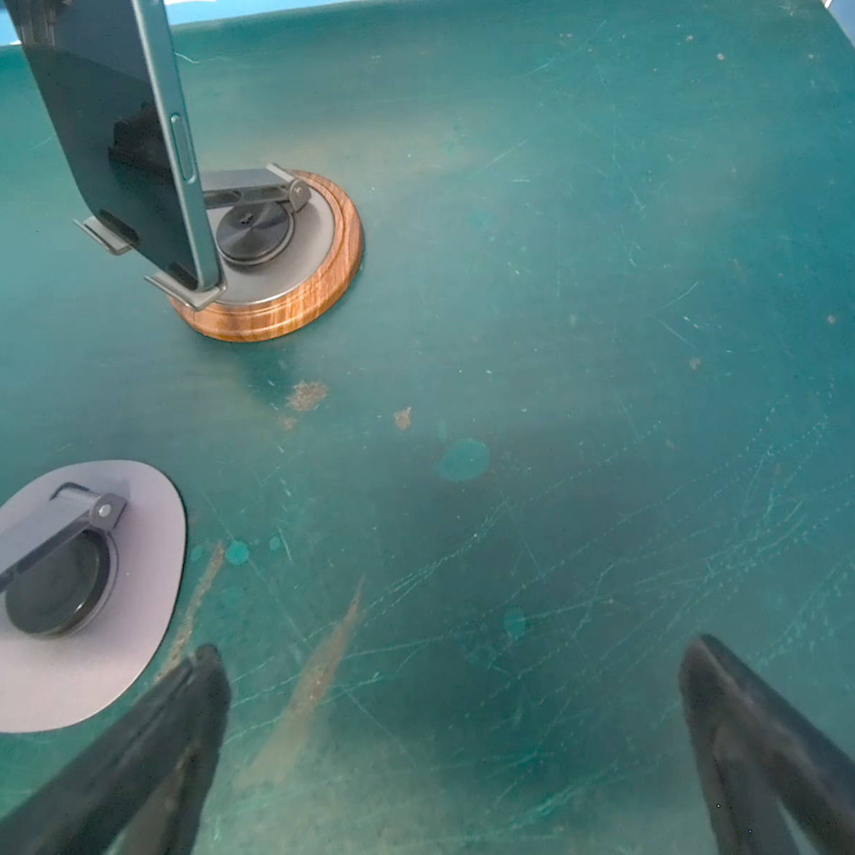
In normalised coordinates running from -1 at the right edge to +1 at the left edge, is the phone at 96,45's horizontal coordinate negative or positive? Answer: Positive.
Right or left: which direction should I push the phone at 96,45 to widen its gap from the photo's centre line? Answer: Left.
